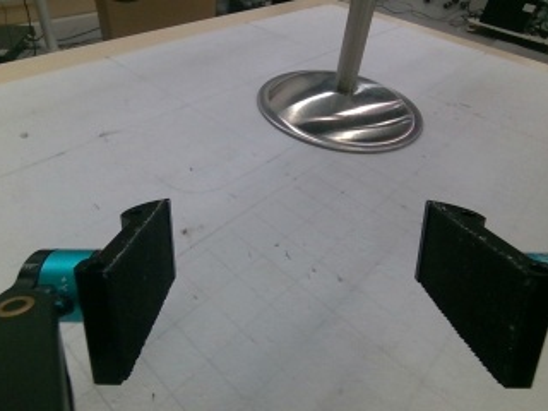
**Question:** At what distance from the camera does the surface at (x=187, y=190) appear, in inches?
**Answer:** 9.4 inches

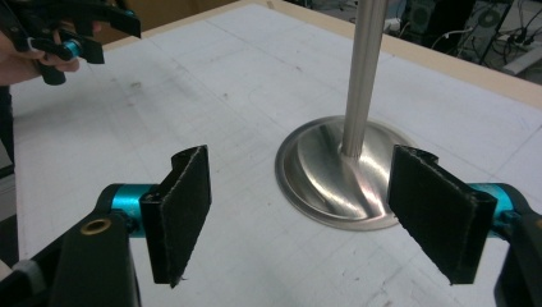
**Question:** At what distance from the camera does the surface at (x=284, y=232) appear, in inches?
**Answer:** 9.0 inches

